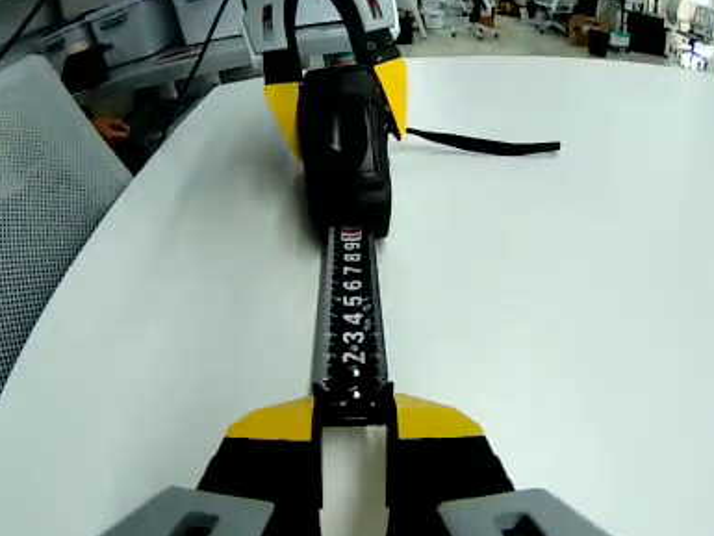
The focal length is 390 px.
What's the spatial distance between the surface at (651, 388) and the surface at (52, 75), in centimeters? approx 47.6 centimeters
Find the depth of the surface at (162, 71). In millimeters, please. Roughly 907 millimeters.
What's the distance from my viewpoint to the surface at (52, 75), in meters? Looks like 0.245 meters.
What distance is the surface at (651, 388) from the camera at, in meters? I'd say 0.128 meters.
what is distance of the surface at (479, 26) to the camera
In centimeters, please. 369.4 centimeters.
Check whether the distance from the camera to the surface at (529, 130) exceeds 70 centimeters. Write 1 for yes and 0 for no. 0
